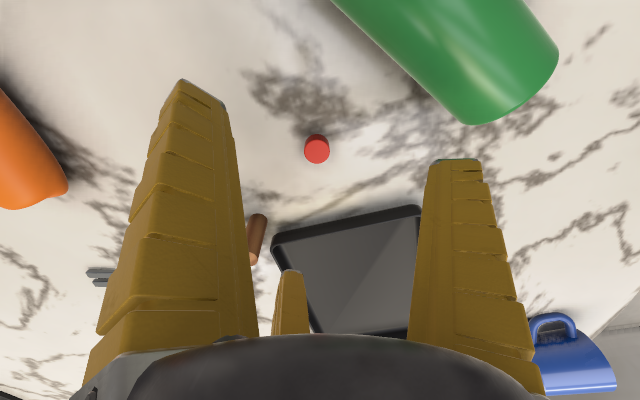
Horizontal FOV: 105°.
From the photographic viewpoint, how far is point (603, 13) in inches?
6.03

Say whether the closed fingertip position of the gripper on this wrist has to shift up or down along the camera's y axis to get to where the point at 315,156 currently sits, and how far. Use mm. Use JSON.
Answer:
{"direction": "up", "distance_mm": 32}

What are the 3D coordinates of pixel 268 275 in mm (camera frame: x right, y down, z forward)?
(-60, 88, 287)

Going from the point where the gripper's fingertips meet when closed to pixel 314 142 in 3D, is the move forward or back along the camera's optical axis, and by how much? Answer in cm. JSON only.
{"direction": "forward", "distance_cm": 4.8}

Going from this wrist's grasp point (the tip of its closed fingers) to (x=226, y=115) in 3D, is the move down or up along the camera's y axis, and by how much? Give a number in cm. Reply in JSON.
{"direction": "up", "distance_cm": 3.4}

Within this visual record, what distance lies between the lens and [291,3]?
14.9 cm

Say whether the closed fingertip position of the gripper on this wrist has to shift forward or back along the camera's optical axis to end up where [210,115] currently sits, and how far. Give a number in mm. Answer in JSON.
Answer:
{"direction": "back", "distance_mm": 47}

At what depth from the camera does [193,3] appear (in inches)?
5.83

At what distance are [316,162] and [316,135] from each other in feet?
0.068

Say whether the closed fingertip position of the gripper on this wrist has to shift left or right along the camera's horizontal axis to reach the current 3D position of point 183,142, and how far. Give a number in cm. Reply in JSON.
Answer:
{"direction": "left", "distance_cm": 3.6}

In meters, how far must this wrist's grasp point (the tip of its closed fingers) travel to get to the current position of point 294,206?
0.100

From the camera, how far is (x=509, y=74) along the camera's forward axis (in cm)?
12.2

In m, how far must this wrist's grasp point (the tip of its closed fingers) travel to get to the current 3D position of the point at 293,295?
0.056

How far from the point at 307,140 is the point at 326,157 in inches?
0.77

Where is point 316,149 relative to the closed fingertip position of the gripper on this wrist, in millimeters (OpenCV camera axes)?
(-1, -37, 51)

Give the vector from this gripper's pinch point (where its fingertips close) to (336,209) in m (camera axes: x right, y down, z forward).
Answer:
(0.018, 0.011, 0.099)

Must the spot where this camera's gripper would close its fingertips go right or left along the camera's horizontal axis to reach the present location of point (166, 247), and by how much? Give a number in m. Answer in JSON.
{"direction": "left", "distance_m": 0.028}

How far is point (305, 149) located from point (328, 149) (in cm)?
1.8

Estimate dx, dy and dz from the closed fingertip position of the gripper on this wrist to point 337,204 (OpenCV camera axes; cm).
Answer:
(1.8, 0.6, 9.6)

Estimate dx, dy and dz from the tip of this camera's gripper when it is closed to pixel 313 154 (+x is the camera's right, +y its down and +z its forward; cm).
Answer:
(-0.3, -3.3, 5.4)
